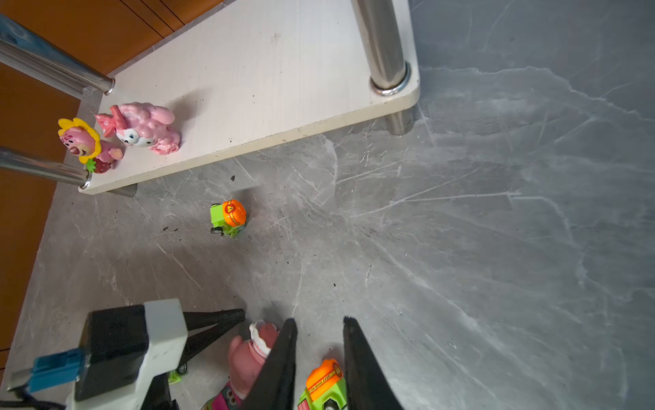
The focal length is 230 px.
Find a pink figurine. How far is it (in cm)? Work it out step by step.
Location: (140, 121)
Edges: (133, 145), (146, 103)
Size in the image = √((146 − 133)² + (145 − 103)²) = 44 px
Actual size ≈ 4.3 cm
Distance = focal length × actual size / size in the image = 230 × 4.3 / 44 = 22.5 cm
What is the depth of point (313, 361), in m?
0.218
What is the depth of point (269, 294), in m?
0.253
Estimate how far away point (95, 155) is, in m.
0.307
